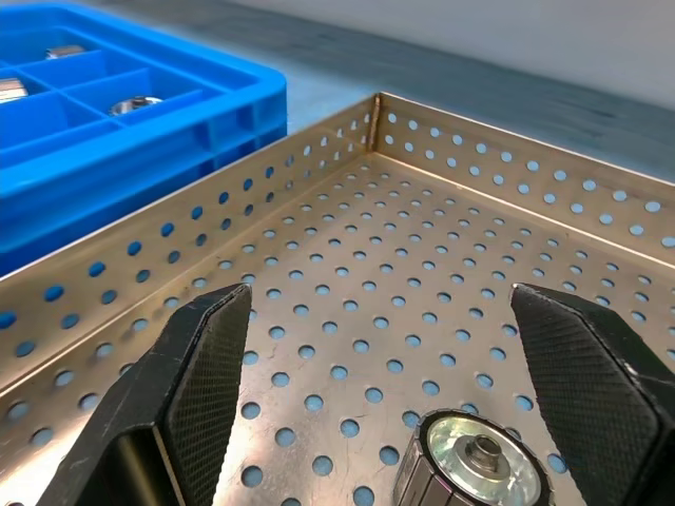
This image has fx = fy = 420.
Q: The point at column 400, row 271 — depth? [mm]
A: It's about 198 mm away.
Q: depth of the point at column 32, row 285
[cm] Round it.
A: The camera is 13 cm from the point at column 32, row 285.
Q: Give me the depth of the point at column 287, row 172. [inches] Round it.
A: 9 in, roughly.
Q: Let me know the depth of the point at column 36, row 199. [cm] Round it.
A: Roughly 14 cm.
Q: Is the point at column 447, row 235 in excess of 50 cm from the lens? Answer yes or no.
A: No.
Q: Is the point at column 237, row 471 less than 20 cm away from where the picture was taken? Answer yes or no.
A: Yes.
